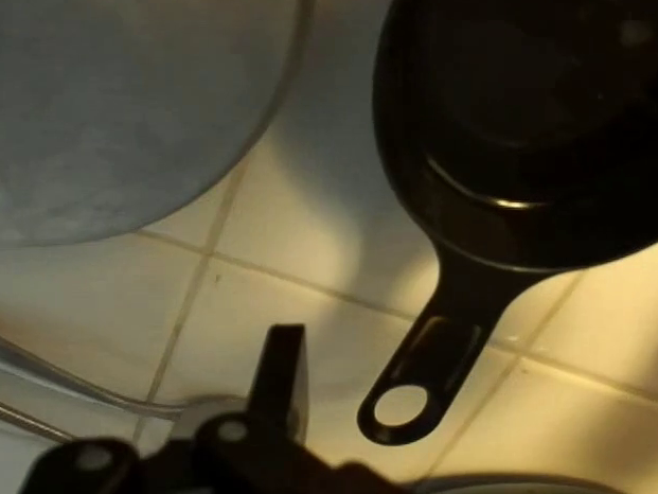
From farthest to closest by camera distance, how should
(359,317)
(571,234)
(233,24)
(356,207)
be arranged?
(359,317), (356,207), (571,234), (233,24)

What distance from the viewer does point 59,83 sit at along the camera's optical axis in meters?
0.184

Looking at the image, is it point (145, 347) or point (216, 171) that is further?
point (145, 347)

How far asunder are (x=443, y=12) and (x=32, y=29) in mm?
94

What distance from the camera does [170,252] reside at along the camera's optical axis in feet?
0.802

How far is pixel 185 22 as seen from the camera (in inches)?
6.83

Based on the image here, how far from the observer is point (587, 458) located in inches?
11.69

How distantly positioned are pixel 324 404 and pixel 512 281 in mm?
115

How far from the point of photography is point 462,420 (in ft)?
0.940

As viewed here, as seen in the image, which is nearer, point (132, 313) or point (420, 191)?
point (420, 191)

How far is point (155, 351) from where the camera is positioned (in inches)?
10.67

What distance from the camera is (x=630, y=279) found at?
9.60 inches

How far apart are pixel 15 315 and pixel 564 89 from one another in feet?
0.616

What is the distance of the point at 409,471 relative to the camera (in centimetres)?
30.5

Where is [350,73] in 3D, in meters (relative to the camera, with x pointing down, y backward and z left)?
(-0.046, -0.206, -0.006)

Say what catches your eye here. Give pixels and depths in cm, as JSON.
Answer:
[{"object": "metal lid", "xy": [113, 80], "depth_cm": 18.2}, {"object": "black pan", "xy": [601, 70], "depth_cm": 19.4}]

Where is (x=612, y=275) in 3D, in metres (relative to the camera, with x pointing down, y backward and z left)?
(0.009, -0.244, -0.091)

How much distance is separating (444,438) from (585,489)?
59 mm
